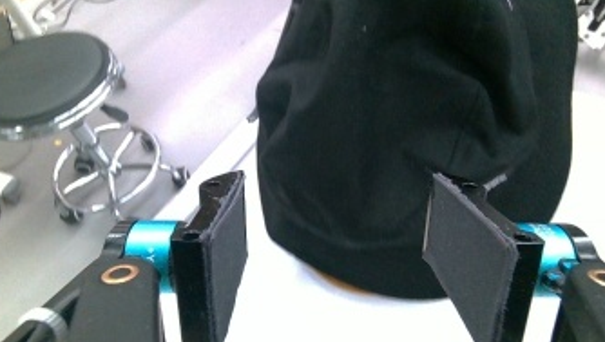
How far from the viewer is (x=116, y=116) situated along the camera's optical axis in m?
0.908

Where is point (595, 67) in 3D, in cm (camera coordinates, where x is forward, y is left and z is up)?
(142.8, -105.5, 37.2)

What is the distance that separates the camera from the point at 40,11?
74.11 inches

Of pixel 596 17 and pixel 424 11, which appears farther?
pixel 596 17

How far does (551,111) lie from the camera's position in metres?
0.263

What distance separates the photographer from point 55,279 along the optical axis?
105.7 centimetres

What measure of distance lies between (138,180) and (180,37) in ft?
2.516

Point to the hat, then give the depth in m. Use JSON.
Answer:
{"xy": [422, 102], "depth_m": 0.218}

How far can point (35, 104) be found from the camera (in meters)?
0.785

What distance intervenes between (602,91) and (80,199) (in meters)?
1.753

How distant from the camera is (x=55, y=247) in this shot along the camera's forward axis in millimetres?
1115

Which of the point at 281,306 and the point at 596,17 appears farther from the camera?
the point at 596,17

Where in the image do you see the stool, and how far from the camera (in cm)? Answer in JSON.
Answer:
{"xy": [42, 85], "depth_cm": 81.5}

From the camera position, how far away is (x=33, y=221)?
3.838 feet

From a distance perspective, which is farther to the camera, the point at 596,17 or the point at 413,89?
the point at 596,17

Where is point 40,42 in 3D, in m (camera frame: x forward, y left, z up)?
(0.903, 0.607, 0.298)

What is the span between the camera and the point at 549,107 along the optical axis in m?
0.262

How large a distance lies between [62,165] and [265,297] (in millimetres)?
1134

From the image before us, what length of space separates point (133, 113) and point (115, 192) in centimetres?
42.4
